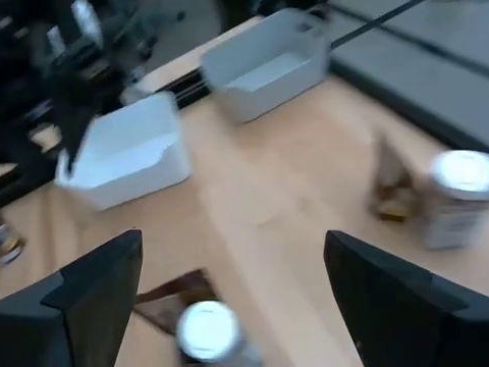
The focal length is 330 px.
<question>Let's figure out how wide the tan-lidded jar @ (471, 174) is.</question>
<answer>5.6 centimeters</answer>
<question>depth from camera for the small brown packet @ (394, 192)</question>
<answer>34.6 centimeters</answer>
<question>distance from camera to the tan-lidded jar @ (471, 174)?</question>
<answer>26.8 centimeters</answer>
